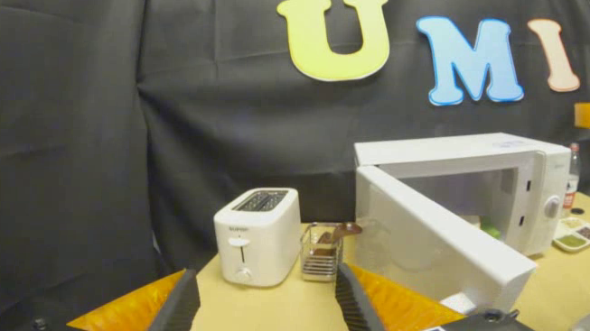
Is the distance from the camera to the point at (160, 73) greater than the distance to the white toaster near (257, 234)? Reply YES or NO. YES
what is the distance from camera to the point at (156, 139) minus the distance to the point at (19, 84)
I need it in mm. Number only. 441
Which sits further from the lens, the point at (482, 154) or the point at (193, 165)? point at (193, 165)
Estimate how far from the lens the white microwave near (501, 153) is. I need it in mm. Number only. 438
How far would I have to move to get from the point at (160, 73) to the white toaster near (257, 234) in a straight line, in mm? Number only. 694
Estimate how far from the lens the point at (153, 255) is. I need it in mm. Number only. 844
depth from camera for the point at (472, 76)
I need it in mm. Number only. 755
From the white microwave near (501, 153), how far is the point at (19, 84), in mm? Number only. 1050
